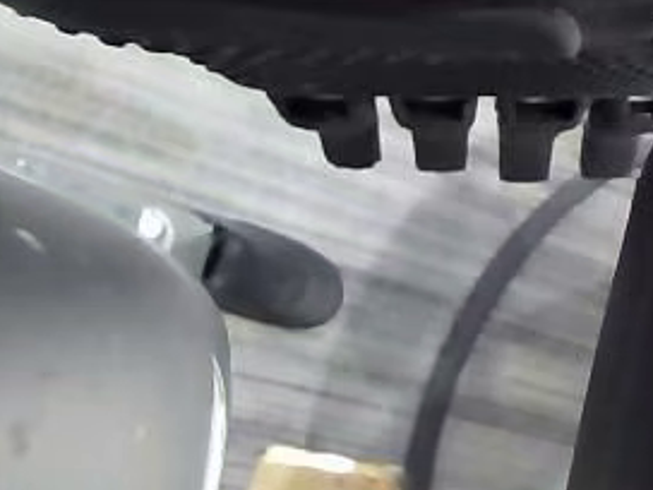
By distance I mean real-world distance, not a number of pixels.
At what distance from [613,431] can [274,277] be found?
523 mm

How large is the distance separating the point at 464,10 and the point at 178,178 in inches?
21.70

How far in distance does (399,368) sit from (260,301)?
0.14 meters

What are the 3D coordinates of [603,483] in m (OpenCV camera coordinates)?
(0.027, 0.023, 0.066)

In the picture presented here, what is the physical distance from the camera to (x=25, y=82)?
59.0 centimetres

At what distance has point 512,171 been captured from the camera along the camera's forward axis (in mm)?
135

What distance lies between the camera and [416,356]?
632 millimetres

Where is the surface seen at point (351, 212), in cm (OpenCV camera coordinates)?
(2.2, -2.7, 62.0)

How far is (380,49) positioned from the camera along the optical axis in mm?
75

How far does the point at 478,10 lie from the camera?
65mm

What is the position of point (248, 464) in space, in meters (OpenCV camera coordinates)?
(-0.059, 0.177, 0.612)

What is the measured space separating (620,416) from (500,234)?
1.950 feet

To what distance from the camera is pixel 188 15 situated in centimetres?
7.3

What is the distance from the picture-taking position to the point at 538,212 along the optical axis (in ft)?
2.13

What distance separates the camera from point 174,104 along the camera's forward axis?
1.966 feet

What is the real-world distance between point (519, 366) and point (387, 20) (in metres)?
0.62

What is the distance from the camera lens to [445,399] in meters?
0.64

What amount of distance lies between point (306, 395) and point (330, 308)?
7.4 centimetres
